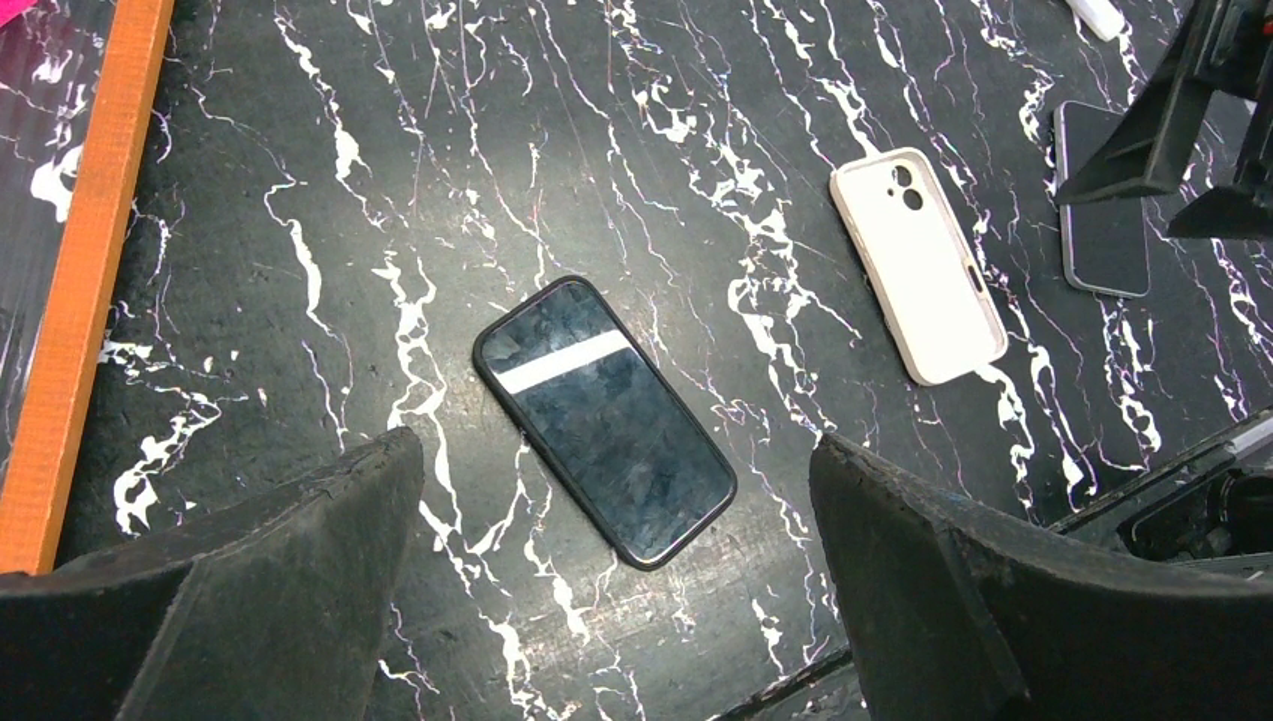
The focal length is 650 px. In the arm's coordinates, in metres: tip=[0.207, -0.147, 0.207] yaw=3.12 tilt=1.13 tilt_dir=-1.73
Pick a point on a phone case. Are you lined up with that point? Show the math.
Phone case: at (545, 454)
Spot straight below the gripper: (515, 486)
Gap right in the image ≈ 0.014 m
Gap up in the image ≈ 0.016 m
Image right, in the arm's axes = (cos(yaw), sin(yaw)) = (cos(3.12), sin(3.12)) = (-1.000, 0.022)
Image up, in the arm's axes = (-sin(yaw), cos(yaw)) = (-0.022, -1.000)
Move = gap right × image right + gap up × image up = 0.014 × (-1.000, 0.022) + 0.016 × (-0.022, -1.000) = (-0.014, -0.016) m
Target = tip + move = (0.207, -0.147) + (-0.014, -0.016) = (0.193, -0.163) m
Distance to move = √((-0.014)² + (-0.016)²) = 0.021 m
Lined up (within 0.02 m)? 0.021 ≥ 0.02, so no
